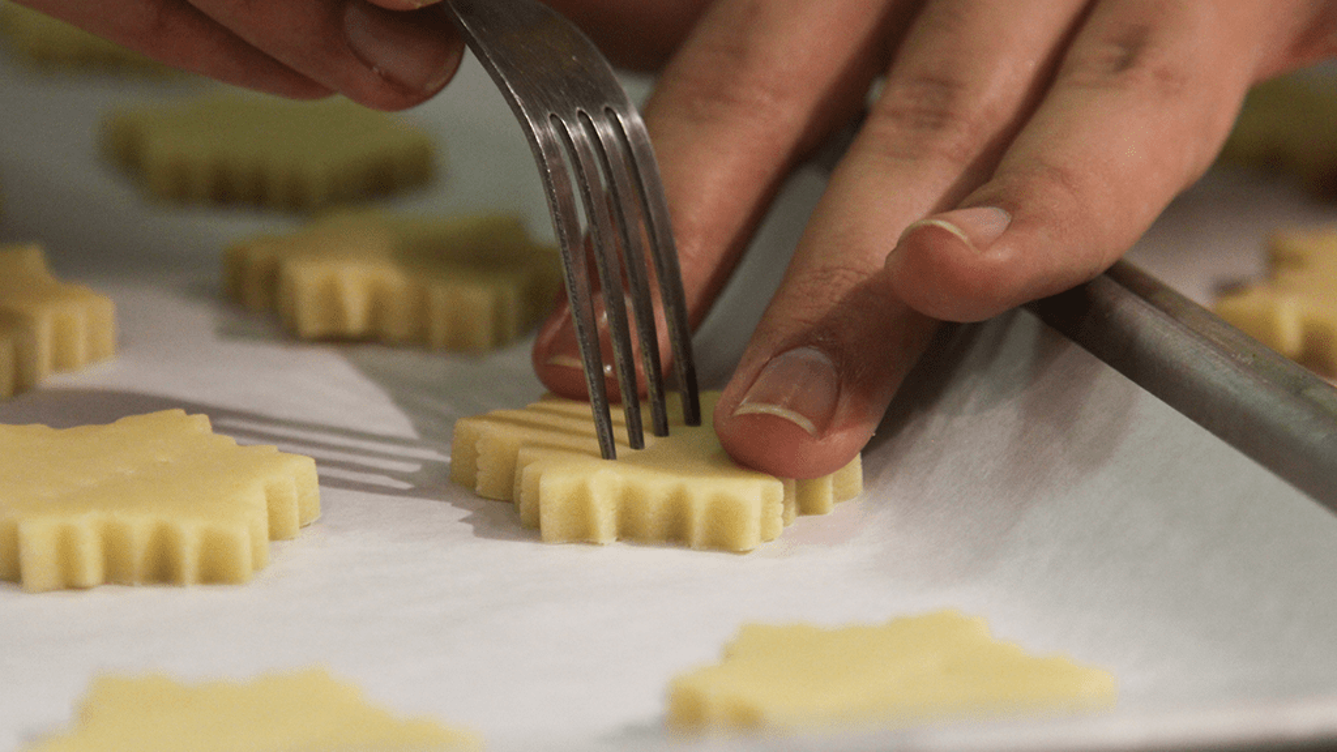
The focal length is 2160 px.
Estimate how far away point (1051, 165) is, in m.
0.313
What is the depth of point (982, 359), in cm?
32.6
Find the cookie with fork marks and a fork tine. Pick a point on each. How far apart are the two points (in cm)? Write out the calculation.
Cookie with fork marks: pixel (631, 482), depth ≈ 29.3 cm
Fork tine: pixel (575, 273), depth ≈ 29.9 cm
Gap in the image plane ≈ 3.0 cm
Depth gap = 29.9 − 29.3 = 0.6 cm
Total distance = √(gap in the image plane² + depth gap²) = √(3.0² + 0.6²) = 3.1 cm
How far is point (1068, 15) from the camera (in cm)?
35.5
